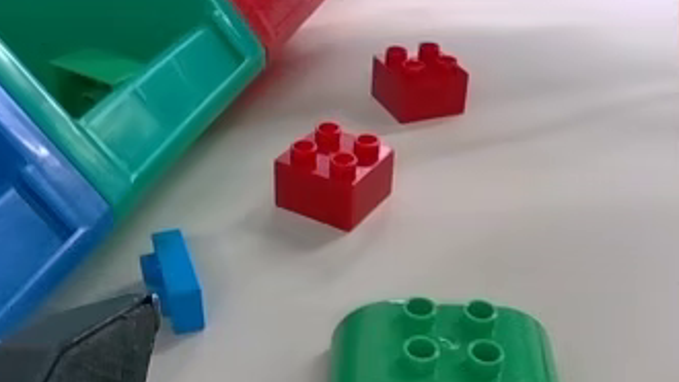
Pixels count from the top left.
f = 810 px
Q1. After an up-down flip of the picture, where would the small blue block at pixel column 167, row 268 sit relative to the larger red block at pixel column 332, row 179: right or left? Answer in JSON.
A1. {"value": "left"}

Q2. If you cropped inward from the right edge of this photo, which would be cut off first, the larger red block at pixel column 332, row 179 or the small blue block at pixel column 167, row 268? Answer in JSON.
A2. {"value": "the larger red block"}

Q3. A horizontal line sweeps up the photo from the bottom edge. Which of the small blue block at pixel column 167, row 268 or the larger red block at pixel column 332, row 179 does it touch first? Answer in JSON.
A3. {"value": "the small blue block"}

